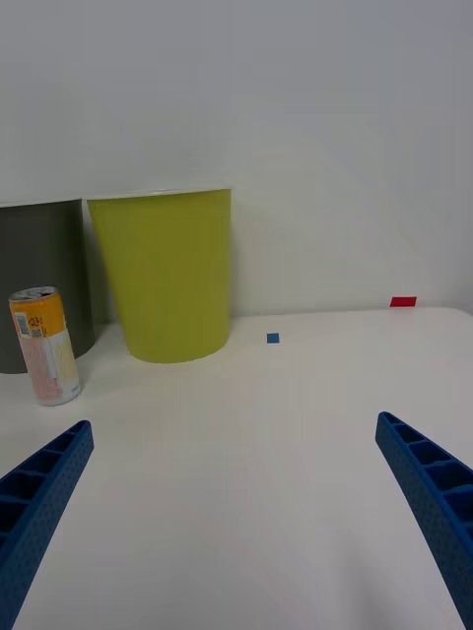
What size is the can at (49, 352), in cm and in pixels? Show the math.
Actual size: about 14.1 cm
Edges: (31, 288), (63, 403)
Size in pixels = sqrt((63 - 31)^2 + (403 - 288)^2) = 119 px
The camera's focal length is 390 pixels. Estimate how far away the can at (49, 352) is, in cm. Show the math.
Distance = focal length * actual size / size in pixels = 390 * 14.1 / 119 = 46.2 cm
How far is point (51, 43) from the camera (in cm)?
55.5
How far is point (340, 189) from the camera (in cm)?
63.1
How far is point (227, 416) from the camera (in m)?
0.421
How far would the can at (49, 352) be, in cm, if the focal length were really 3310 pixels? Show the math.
Distance = focal length * actual size / size in pixels = 3310 * 14.1 / 119 = 392.2 cm
